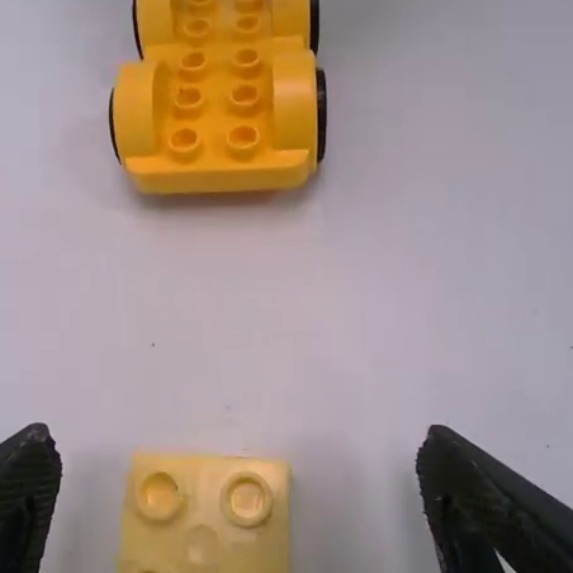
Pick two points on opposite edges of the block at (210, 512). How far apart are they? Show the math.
Real size ~ 3.2 cm
Endpoints: (122, 512), (289, 512)
Size in pixels = 289 - 122 = 167 px
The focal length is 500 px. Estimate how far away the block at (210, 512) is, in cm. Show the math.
Distance = focal length * real size / size in pixels = 500 * 3.2 / 167 = 9.6 cm
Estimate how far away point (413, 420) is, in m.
0.116
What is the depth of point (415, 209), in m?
0.144
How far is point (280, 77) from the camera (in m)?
0.129
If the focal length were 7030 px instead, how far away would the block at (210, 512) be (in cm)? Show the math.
Distance = focal length * real size / size in pixels = 7030 * 3.2 / 167 = 134.7 cm
